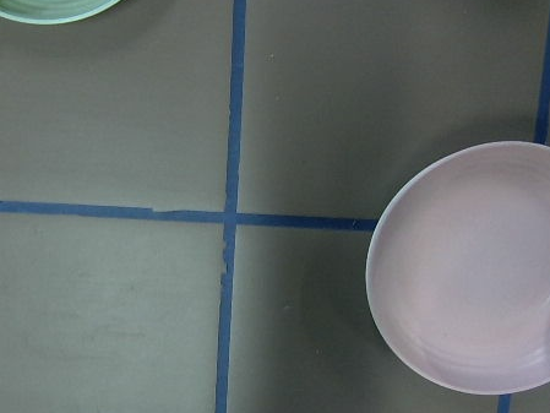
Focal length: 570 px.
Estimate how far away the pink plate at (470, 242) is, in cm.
46.7
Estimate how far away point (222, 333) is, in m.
0.496
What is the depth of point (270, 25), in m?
0.444
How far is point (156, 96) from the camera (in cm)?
45.7
